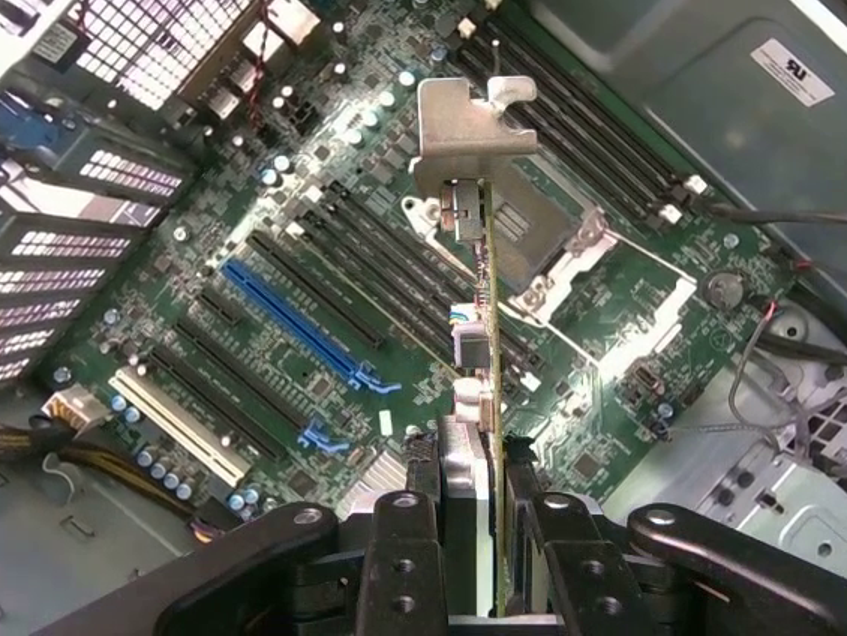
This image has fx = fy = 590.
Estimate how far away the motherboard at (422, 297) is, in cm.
32.2
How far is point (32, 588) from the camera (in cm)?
22.4
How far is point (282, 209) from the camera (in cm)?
31.6
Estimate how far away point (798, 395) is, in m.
0.348
